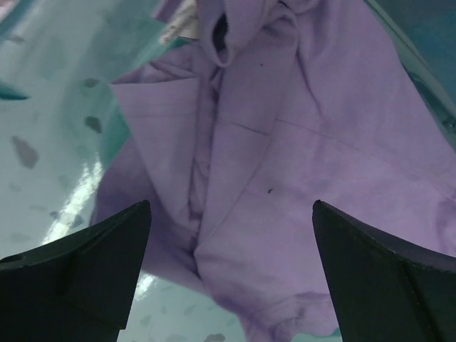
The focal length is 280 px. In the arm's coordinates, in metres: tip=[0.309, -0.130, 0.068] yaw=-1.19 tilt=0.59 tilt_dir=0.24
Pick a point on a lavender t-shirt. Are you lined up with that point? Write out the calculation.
Lavender t-shirt: pixel (285, 164)
Going straight down, the gripper lands at: (226, 187)
Gap right in the image ≈ 0.039 m
Gap up in the image ≈ 0.014 m
Image right, in the arm's axes = (cos(yaw), sin(yaw)) = (cos(-1.19), sin(-1.19)) = (0.372, -0.928)
Image up, in the arm's axes = (-sin(yaw), cos(yaw)) = (0.928, 0.372)
Move = gap right × image right + gap up × image up = 0.039 × (0.372, -0.928) + 0.014 × (0.928, 0.372) = (0.028, -0.031) m
New position = tip + move = (0.309, -0.130) + (0.028, -0.031) = (0.337, -0.161) m
Distance to move = √(0.028² + (-0.031)²) = 0.042 m
Lined up (within 0.02 m)? 0.042 ≥ 0.02, so no
